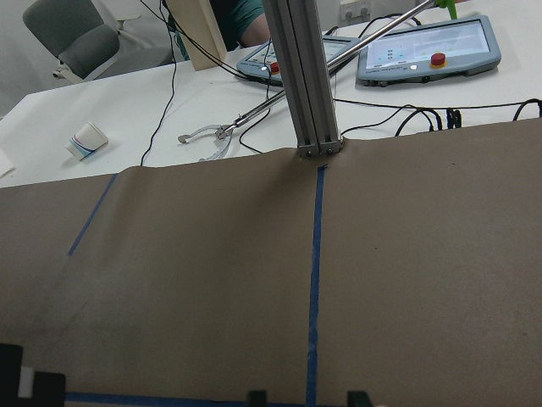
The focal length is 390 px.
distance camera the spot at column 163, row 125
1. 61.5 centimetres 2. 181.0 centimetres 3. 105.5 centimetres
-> 3. 105.5 centimetres
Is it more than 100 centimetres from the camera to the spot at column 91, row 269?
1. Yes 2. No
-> 2. No
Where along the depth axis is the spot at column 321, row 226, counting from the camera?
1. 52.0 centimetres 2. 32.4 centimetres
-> 1. 52.0 centimetres
